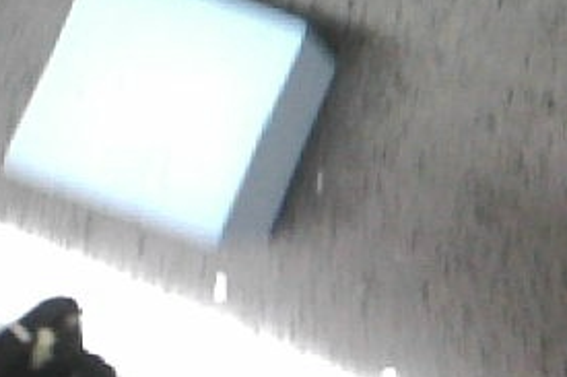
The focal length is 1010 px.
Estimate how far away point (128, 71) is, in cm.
25.2
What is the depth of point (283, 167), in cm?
28.9
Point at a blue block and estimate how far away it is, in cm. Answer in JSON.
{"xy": [180, 91], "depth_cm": 25.1}
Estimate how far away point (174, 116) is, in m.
0.250
